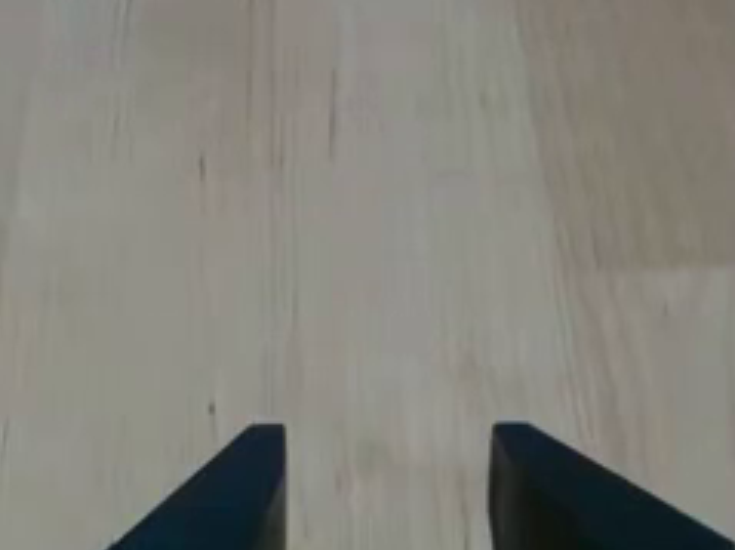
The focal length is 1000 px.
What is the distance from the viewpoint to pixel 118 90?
18.7 cm

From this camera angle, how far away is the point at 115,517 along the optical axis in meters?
0.14

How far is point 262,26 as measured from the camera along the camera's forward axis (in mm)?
195

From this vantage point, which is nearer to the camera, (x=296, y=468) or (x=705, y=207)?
(x=296, y=468)

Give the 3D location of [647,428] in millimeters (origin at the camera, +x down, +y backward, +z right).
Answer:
(23, -153, 42)

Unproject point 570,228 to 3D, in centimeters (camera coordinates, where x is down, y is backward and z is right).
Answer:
(-0.8, -17.1, 3.4)

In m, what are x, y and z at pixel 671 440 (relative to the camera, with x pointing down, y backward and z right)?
(0.025, -0.152, 0.045)

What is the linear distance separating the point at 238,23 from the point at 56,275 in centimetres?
6.4

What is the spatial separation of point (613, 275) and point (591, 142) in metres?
0.03

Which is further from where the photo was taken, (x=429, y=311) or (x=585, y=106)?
(x=585, y=106)

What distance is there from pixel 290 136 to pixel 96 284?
0.04 m

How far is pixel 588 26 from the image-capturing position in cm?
19.5

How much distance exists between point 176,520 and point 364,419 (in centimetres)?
7.6

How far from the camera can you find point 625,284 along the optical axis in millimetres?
165

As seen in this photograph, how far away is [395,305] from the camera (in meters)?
0.16

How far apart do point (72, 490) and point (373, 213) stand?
68 mm

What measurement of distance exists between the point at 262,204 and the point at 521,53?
5.8 centimetres

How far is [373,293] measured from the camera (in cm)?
16.5

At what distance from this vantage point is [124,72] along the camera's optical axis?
0.624 ft

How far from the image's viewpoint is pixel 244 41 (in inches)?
7.62

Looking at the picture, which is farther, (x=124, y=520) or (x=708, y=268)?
(x=708, y=268)
